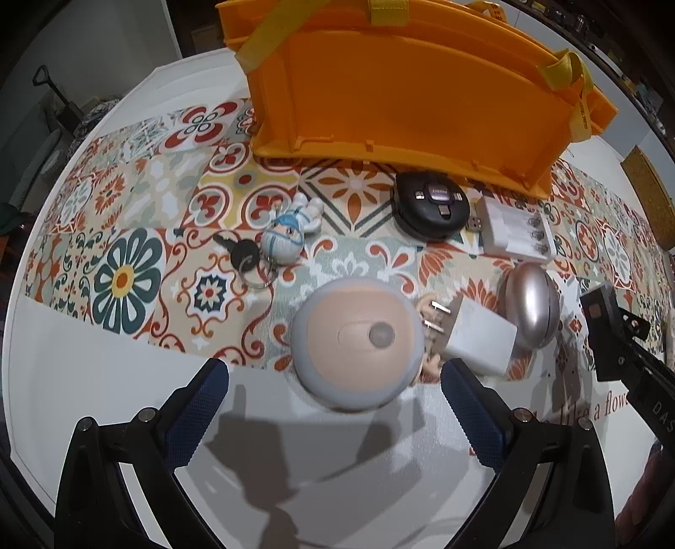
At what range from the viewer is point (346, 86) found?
133 mm

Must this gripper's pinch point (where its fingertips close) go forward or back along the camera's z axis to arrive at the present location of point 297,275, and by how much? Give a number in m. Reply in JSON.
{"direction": "forward", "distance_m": 0.035}

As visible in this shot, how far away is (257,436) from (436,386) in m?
0.113

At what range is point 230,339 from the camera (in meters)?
0.151

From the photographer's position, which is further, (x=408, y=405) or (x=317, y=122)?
(x=317, y=122)

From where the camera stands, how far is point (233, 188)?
19.1 cm

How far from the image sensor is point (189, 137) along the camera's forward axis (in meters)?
0.221

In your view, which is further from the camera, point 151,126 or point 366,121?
point 151,126

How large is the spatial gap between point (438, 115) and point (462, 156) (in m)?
0.050

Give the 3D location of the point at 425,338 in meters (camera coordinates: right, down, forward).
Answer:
(0.057, 0.032, 0.153)

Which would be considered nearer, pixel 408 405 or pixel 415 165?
pixel 408 405

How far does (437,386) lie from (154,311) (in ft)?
0.656

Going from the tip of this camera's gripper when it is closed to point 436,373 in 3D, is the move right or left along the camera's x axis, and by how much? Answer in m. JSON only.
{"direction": "right", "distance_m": 0.058}

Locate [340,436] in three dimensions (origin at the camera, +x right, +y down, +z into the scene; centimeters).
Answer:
(0.3, 8.6, 13.4)

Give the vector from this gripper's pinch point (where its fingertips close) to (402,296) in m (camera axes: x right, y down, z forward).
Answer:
(0.037, -0.030, 0.005)

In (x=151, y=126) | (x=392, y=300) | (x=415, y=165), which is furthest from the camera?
(x=151, y=126)

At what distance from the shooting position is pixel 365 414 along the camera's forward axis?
5.44 inches

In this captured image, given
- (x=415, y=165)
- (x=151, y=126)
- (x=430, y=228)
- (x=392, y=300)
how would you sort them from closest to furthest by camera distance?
(x=392, y=300)
(x=430, y=228)
(x=415, y=165)
(x=151, y=126)

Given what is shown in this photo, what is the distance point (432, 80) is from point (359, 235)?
0.398 feet

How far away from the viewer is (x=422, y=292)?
16.3cm

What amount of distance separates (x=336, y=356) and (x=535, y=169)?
231 mm

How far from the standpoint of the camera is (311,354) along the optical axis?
0.121 meters

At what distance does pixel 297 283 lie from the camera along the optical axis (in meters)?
0.164

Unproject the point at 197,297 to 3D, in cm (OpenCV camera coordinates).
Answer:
(-9.3, 0.7, 16.0)

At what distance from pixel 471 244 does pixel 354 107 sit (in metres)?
0.133

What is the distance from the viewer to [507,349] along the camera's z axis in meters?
0.128

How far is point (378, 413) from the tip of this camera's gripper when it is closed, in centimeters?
4.8
